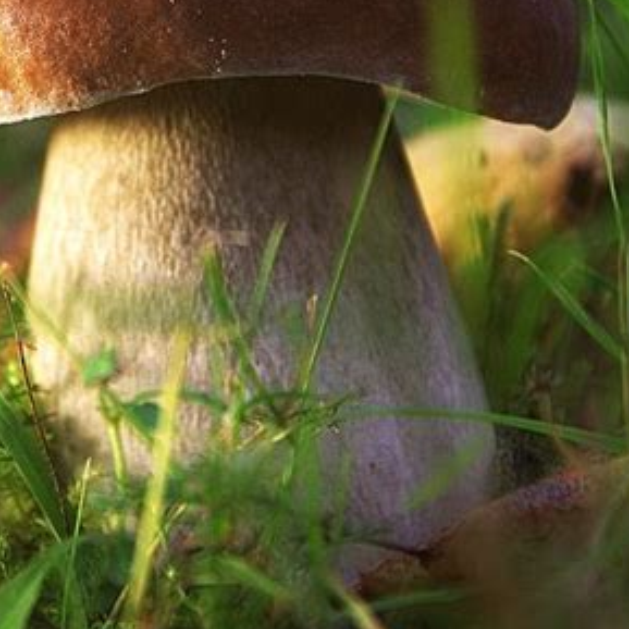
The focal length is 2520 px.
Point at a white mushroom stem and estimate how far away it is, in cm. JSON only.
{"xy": [233, 207], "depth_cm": 36.5}
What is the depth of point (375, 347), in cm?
36.3
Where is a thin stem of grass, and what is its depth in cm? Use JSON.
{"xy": [347, 244], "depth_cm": 32.1}
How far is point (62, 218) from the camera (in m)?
0.376
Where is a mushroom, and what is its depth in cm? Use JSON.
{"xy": [214, 68], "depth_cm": 32.8}
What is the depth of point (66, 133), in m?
0.378
